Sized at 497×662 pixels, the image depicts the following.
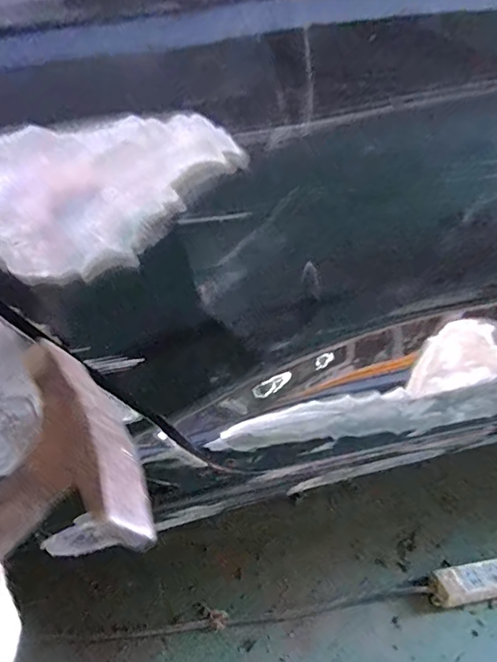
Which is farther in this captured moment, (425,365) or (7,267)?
(425,365)

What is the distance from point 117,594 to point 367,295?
0.640m

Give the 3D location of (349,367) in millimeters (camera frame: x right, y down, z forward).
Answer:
(59, 24, 317)

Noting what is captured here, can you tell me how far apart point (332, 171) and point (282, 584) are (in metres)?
0.719

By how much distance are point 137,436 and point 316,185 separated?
15.1 centimetres

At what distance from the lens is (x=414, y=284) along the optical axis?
29.8cm

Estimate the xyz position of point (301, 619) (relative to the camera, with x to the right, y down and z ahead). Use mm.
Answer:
(84, 440, 742)

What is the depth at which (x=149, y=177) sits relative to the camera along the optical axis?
0.196 m

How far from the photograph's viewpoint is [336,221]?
0.248 m

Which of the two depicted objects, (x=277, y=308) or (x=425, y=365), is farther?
(x=425, y=365)

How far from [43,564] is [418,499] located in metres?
0.658

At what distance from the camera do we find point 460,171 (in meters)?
0.257

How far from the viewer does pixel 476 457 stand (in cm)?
100.2

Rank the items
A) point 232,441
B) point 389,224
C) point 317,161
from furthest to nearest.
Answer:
point 232,441 → point 389,224 → point 317,161

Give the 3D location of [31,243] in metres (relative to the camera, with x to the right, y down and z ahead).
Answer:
(-0.078, -0.030, 0.190)

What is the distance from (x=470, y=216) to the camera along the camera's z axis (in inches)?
10.90

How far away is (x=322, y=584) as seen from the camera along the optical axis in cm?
78.5

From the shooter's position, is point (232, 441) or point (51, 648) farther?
point (51, 648)

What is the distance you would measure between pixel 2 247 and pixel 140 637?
68.6 centimetres

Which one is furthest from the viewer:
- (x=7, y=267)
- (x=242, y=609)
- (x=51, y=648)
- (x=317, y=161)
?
(x=242, y=609)

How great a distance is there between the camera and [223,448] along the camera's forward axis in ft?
1.005

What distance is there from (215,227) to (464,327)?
19.5cm

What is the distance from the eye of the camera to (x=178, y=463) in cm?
30.0
